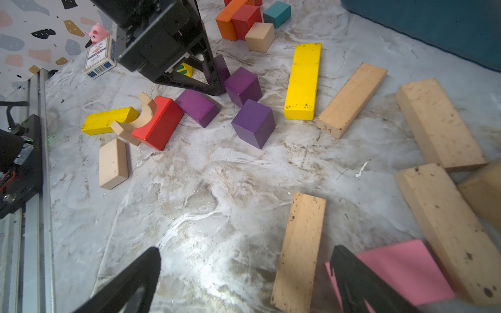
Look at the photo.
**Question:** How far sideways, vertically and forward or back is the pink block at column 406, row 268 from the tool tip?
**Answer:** 96 mm to the right, 17 mm down and 4 mm forward.

